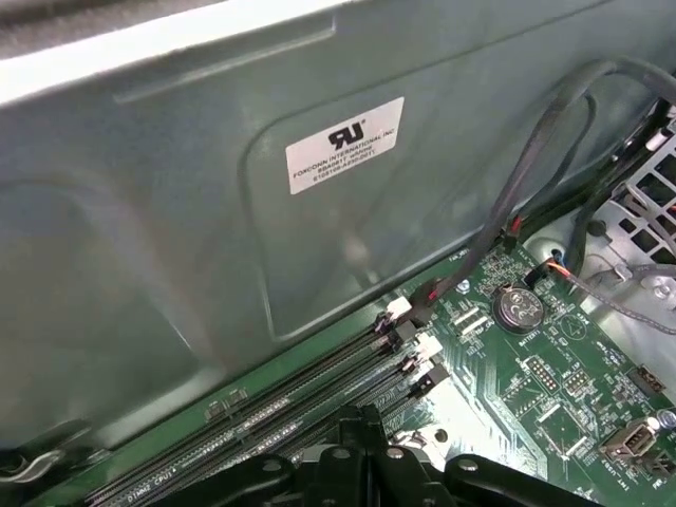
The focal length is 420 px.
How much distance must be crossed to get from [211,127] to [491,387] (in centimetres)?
16.0

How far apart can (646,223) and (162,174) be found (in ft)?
0.802

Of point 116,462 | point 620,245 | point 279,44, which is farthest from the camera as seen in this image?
point 620,245

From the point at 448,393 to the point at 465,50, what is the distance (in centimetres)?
13.5

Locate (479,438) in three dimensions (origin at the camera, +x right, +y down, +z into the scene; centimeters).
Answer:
(5.7, 7.3, 16.8)

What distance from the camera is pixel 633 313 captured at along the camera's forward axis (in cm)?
19.0

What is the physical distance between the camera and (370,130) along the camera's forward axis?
0.313 ft

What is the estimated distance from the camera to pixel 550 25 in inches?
4.05

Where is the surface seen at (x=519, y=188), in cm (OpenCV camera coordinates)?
(5.8, -2.3, 13.4)

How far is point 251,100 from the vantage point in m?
0.070

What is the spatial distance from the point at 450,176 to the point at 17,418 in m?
0.149

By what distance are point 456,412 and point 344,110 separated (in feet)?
0.450

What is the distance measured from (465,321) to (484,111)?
0.105 metres

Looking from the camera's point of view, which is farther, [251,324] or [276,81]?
[251,324]

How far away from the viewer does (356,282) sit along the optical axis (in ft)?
0.567

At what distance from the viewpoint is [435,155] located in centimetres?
12.4

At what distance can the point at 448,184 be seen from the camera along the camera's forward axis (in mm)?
146

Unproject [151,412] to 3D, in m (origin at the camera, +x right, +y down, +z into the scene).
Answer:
(-0.073, 0.060, 0.162)

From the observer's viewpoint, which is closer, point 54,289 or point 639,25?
point 54,289

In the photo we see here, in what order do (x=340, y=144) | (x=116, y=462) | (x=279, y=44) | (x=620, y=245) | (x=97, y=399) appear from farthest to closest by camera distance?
(x=620, y=245) > (x=116, y=462) > (x=97, y=399) > (x=340, y=144) > (x=279, y=44)

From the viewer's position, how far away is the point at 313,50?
68 mm

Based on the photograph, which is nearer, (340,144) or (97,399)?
(340,144)

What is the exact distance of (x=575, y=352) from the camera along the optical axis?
0.624ft
